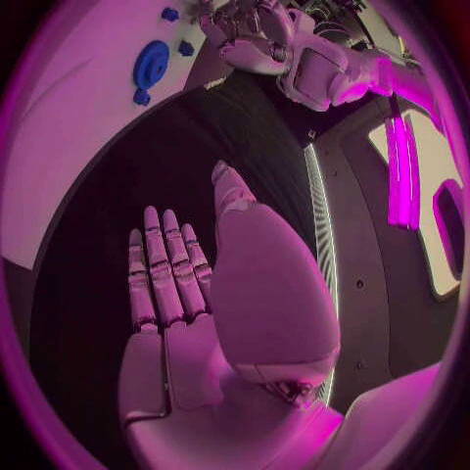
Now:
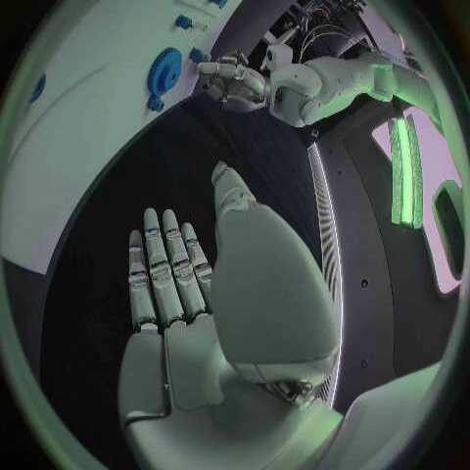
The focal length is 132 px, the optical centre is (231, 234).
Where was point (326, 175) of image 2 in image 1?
[322, 176]
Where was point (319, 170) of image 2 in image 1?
[315, 171]
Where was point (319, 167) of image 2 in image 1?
[315, 168]
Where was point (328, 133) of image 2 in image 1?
[324, 134]
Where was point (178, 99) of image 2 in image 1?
[167, 93]
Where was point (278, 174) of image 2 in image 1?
[273, 174]
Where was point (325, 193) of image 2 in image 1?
[321, 194]
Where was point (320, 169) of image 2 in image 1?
[316, 170]
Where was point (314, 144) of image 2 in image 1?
[311, 145]
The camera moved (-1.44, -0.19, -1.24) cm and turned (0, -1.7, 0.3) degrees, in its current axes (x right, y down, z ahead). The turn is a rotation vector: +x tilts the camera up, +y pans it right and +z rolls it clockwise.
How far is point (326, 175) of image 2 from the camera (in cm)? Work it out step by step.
In image 1: (322, 176)
Lens distortion: too large to triangulate
Depth ≈ 175.8 cm
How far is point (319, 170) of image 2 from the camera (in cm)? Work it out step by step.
In image 1: (315, 171)
Lens distortion: too large to triangulate
Depth ≈ 188.4 cm
